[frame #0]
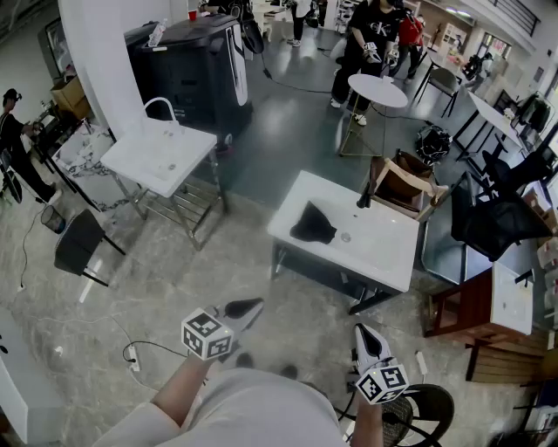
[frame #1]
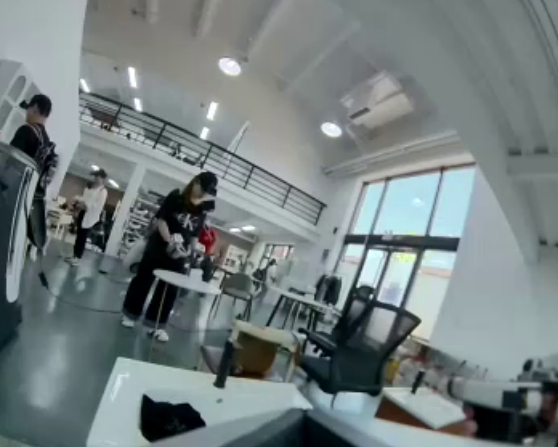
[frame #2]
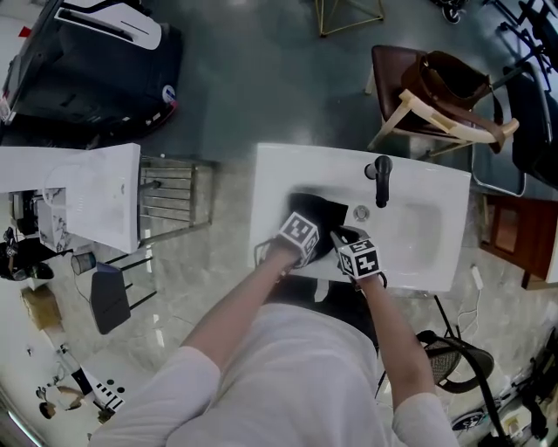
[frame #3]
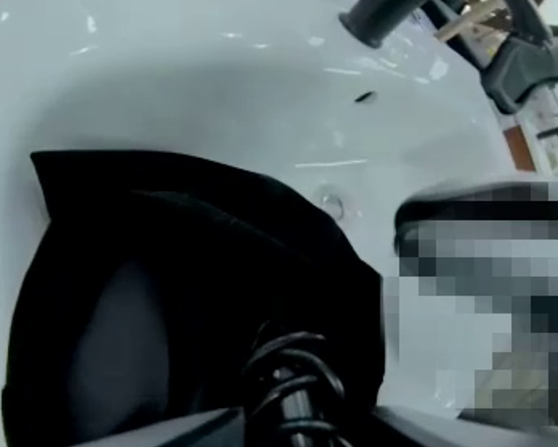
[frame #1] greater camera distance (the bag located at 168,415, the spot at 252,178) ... the spot at 252,178
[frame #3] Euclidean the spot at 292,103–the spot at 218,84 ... 0.06 metres
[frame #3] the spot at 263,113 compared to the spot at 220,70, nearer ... the spot at 220,70
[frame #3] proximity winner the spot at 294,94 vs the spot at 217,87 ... the spot at 217,87
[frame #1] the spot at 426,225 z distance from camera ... 4.73 metres
